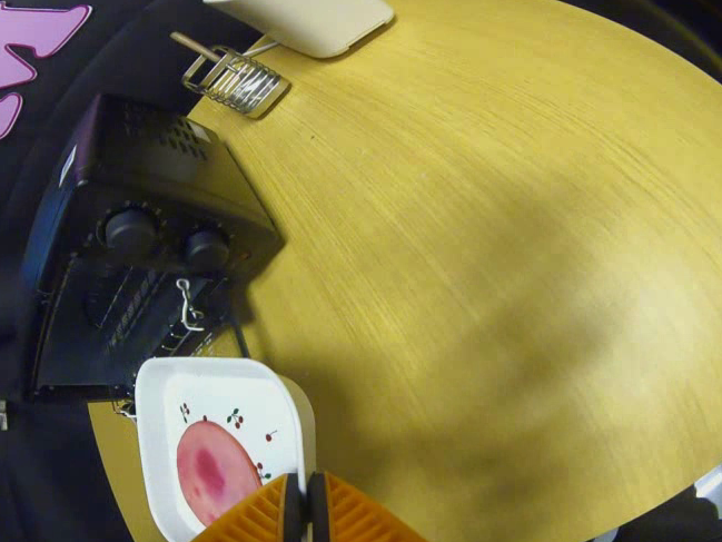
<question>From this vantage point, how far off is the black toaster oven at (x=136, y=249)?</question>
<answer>Approx. 21.0 cm</answer>
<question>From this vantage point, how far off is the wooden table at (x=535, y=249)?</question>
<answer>Approx. 21.9 cm</answer>
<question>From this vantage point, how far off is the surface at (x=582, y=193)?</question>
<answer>Approx. 20.7 cm</answer>
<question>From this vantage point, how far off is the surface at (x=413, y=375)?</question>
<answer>Approx. 24.6 cm</answer>
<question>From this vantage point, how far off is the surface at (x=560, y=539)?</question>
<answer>Approx. 15.5 cm</answer>
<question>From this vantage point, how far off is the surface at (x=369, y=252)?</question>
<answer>Approx. 28.4 cm</answer>
